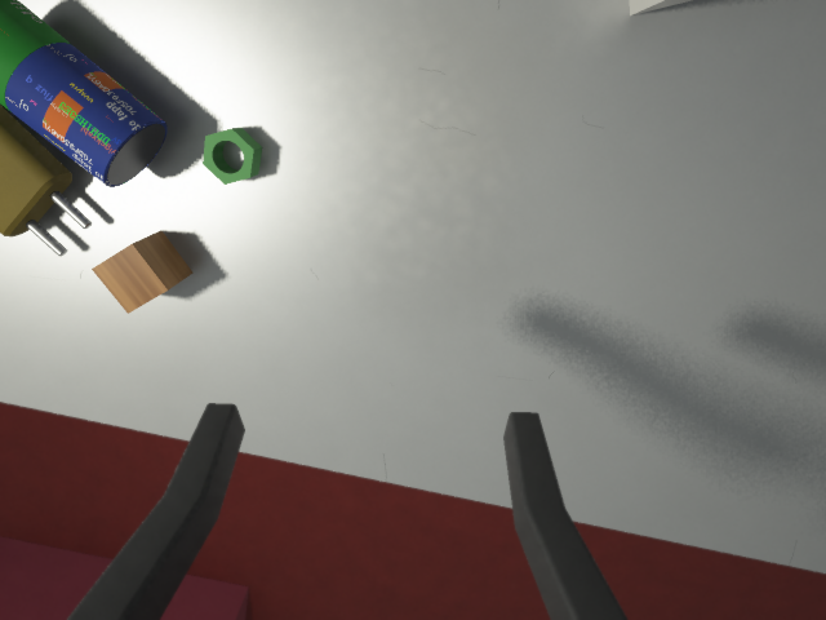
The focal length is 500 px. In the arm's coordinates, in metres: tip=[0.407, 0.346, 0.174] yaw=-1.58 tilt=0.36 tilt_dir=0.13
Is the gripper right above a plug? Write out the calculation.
Plug: pixel (31, 184)
Where the gripper would land: (402, 294)
Offset right in the image: about -0.148 m
Offset up in the image: about 0.046 m
Image right, in the arm's axes = (cos(yaw), sin(yaw)) = (cos(-1.58), sin(-1.58)) = (-0.009, -1.000)
Image up, in the arm's axes = (-sin(yaw), cos(yaw)) = (1.000, -0.009)
Move = offset right * image right + offset up * image up = -0.148 * (-0.009, -1.000) + 0.046 * (1.000, -0.009) = (0.047, 0.148) m
Goal = tip + move = (0.407, 0.346) + (0.047, 0.148) = (0.454, 0.494) m
Length of the move = sqrt(0.047^2 + 0.148^2) = 0.155 m
Lined up (within 0.02 m)? 0.155 >= 0.02, so no
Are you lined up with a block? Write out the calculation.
Block: pixel (142, 271)
Where the gripper would land: (402, 294)
Offset right in the image: about -0.105 m
Offset up in the image: about 0.013 m
Image right, in the arm's axes = (cos(yaw), sin(yaw)) = (cos(-1.58), sin(-1.58)) = (-0.009, -1.000)
Image up, in the arm's axes = (-sin(yaw), cos(yaw)) = (1.000, -0.009)
Move = offset right * image right + offset up * image up = -0.105 * (-0.009, -1.000) + 0.013 * (1.000, -0.009) = (0.014, 0.105) m
Goal = tip + move = (0.407, 0.346) + (0.014, 0.105) = (0.421, 0.451) m
Length of the move = sqrt(0.014^2 + 0.105^2) = 0.106 m
Lined up (within 0.02 m)? 0.106 >= 0.02, so no
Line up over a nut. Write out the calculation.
Nut: pixel (218, 159)
Where the gripper would land: (402, 294)
Offset right in the image: about -0.076 m
Offset up in the image: about 0.056 m
Image right, in the arm's axes = (cos(yaw), sin(yaw)) = (cos(-1.58), sin(-1.58)) = (-0.009, -1.000)
Image up, in the arm's axes = (-sin(yaw), cos(yaw)) = (1.000, -0.009)
Move = offset right * image right + offset up * image up = -0.076 * (-0.009, -1.000) + 0.056 * (1.000, -0.009) = (0.057, 0.075) m
Goal = tip + move = (0.407, 0.346) + (0.057, 0.075) = (0.464, 0.421) m
Length of the move = sqrt(0.057^2 + 0.075^2) = 0.094 m
Lined up to begin with (within 0.02 m)? 0.094 >= 0.02, so no
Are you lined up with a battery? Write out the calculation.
Battery: pixel (74, 100)
Where the gripper would land: (402, 294)
Offset right in the image: about -0.113 m
Offset up in the image: about 0.077 m
Image right, in the arm's axes = (cos(yaw), sin(yaw)) = (cos(-1.58), sin(-1.58)) = (-0.009, -1.000)
Image up, in the arm's axes = (-sin(yaw), cos(yaw)) = (1.000, -0.009)
Move = offset right * image right + offset up * image up = -0.113 * (-0.009, -1.000) + 0.077 * (1.000, -0.009) = (0.078, 0.112) m
Goal = tip + move = (0.407, 0.346) + (0.078, 0.112) = (0.485, 0.458) m
Length of the move = sqrt(0.078^2 + 0.112^2) = 0.136 m
Lined up (within 0.02 m)? 0.136 >= 0.02, so no
